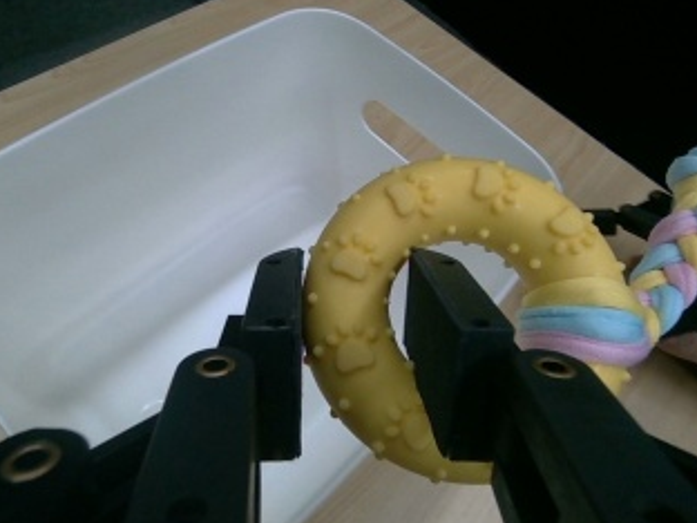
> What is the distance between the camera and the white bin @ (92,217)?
25.1 cm.
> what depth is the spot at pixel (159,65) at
42.5 cm.
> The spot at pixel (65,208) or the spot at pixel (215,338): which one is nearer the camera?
The spot at pixel (65,208).
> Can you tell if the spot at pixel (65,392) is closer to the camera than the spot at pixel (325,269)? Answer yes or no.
No.
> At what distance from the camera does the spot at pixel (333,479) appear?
29.2 cm.
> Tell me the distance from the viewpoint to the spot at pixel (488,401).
7.7 cm.
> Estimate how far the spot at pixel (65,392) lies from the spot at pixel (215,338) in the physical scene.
9.5 cm.
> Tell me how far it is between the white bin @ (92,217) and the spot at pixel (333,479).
20.7 cm.
